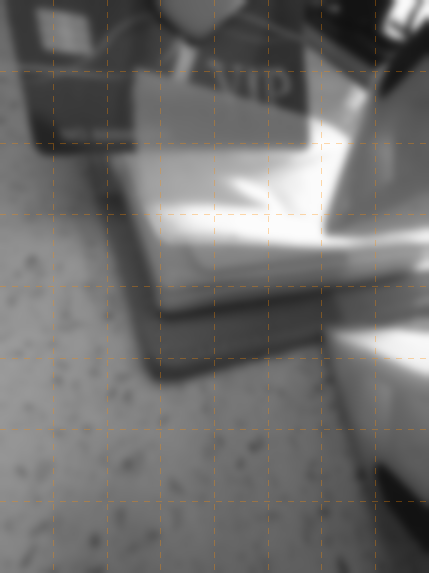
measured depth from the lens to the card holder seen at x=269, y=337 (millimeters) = 86
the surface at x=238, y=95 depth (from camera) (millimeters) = 103
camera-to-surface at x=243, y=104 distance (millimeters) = 104
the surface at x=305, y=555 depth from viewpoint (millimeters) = 61
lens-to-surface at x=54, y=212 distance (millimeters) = 99
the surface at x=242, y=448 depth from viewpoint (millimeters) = 70
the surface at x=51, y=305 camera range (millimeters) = 80
